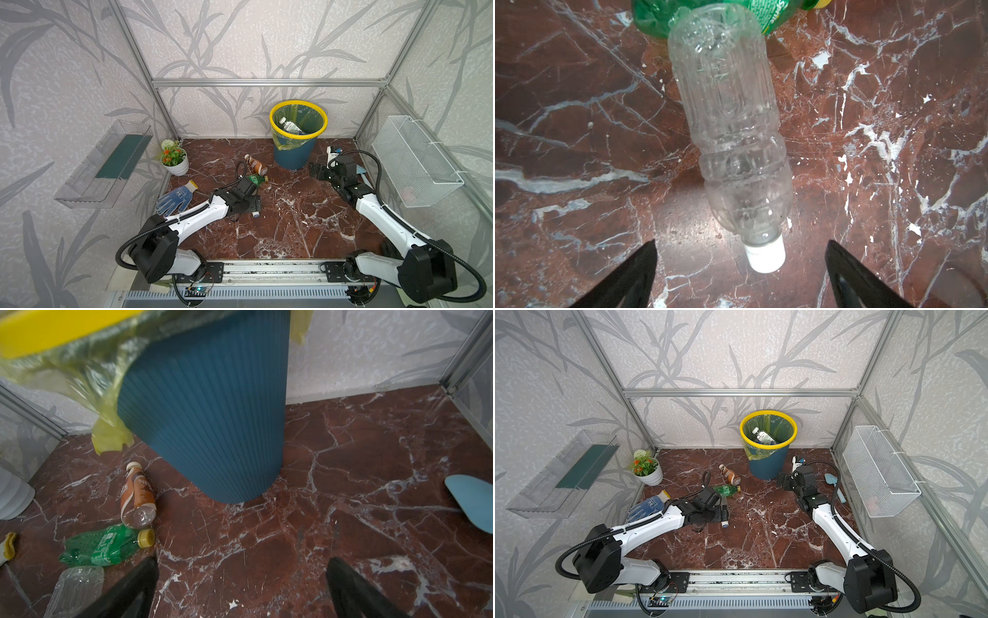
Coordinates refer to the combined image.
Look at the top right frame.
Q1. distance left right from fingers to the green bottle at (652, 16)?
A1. Approximately 5.1 centimetres left.

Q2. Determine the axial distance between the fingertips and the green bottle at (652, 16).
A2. Approximately 6.5 centimetres.

